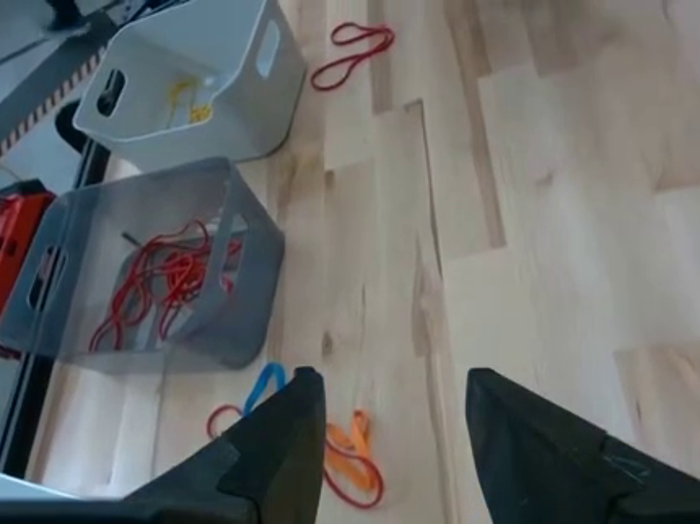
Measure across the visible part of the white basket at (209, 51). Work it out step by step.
Real size ~ 21.7 cm
Edge pixels: (83, 97), (303, 69)
Apparent size = sqrt((303 - 83)**2 + (97 - 69)**2) = 222 px
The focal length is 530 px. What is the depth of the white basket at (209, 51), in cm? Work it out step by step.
Depth = focal length * real size / apparent size = 530 * 21.7 / 222 = 51.8 cm
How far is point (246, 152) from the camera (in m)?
0.468
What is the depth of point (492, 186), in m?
0.361
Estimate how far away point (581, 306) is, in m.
0.300
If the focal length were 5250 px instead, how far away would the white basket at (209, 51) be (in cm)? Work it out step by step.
Depth = focal length * real size / apparent size = 5250 * 21.7 / 222 = 513.2 cm
